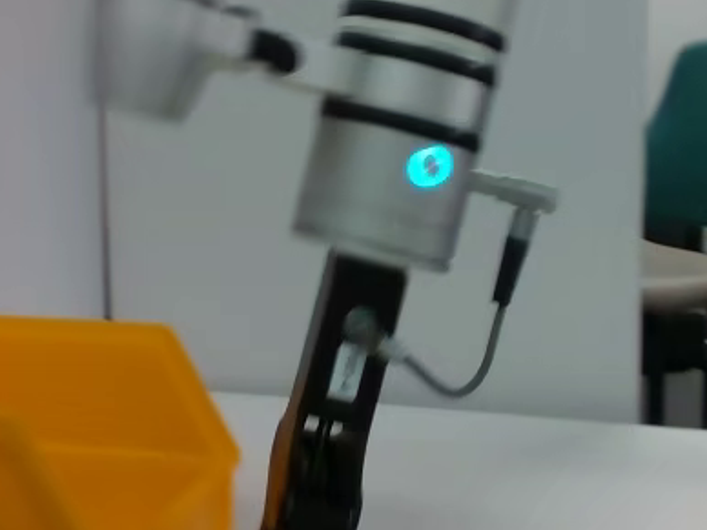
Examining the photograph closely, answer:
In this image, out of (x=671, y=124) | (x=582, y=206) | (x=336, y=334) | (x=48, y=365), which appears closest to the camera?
(x=336, y=334)

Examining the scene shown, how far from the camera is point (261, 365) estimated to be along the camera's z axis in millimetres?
858

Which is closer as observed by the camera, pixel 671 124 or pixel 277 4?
pixel 277 4

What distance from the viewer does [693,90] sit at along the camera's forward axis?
69.20 inches

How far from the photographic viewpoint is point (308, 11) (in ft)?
2.61

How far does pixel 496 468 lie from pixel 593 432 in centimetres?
9.8

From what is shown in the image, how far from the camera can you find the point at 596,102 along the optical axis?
0.77m

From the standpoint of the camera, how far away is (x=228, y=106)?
823mm

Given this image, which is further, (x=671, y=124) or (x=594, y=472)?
(x=671, y=124)

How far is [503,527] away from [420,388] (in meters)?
0.24

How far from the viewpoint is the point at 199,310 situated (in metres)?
0.86

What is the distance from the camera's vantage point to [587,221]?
0.78 m

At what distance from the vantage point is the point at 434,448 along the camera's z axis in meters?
0.72

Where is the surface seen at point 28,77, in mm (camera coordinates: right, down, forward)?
(-220, -127, 743)

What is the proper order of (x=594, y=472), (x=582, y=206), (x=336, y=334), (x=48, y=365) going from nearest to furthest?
(x=336, y=334)
(x=48, y=365)
(x=594, y=472)
(x=582, y=206)

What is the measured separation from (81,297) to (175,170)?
0.12m

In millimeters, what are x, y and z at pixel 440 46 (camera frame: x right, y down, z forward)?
(29, -74, 373)

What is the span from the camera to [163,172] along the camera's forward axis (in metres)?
0.84

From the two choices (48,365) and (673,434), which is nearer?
(48,365)

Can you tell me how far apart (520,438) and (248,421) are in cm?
18.9

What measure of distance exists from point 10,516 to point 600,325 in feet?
1.60

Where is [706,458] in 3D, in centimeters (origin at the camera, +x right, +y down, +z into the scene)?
(21.7, 11.9, 70.5)

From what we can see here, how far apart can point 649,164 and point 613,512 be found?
4.256 ft
